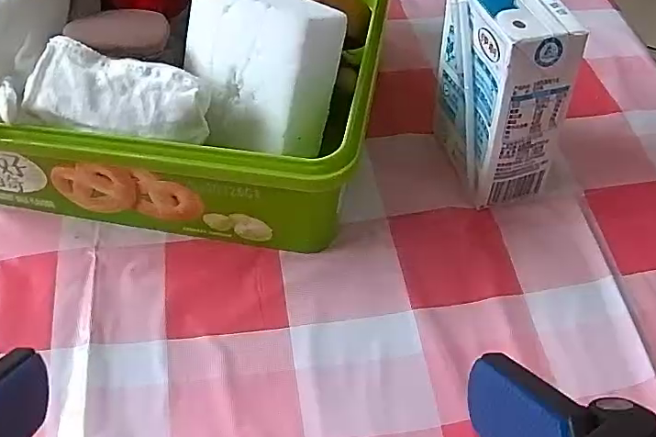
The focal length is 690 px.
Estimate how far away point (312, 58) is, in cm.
27.9
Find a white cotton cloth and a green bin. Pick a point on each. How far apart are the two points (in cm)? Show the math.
White cotton cloth: pixel (75, 87), depth ≈ 28.9 cm
Green bin: pixel (253, 198), depth ≈ 29.7 cm
Gap in the image plane ≈ 9.1 cm
Depth gap = 29.7 − 28.9 = 0.8 cm
Total distance = √(gap in the image plane² + depth gap²) = √(9.1² + 0.8²) = 9.1 cm
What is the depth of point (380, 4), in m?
0.346
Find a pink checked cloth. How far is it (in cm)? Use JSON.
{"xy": [243, 397], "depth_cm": 27.5}
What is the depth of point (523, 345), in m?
0.278
